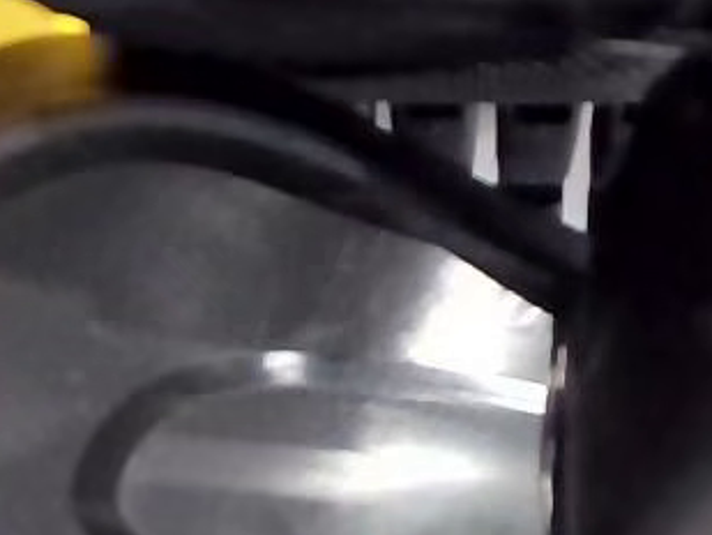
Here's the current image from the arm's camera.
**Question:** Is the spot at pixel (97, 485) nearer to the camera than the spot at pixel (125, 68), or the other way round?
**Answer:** spot at pixel (125, 68)

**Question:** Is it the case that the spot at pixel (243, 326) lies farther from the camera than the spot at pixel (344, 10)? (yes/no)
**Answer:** yes

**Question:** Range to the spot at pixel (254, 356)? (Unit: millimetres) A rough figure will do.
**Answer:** 98

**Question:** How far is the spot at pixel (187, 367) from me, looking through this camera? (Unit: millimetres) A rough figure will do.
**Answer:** 99

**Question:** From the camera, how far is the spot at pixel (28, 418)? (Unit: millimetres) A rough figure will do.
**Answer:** 100

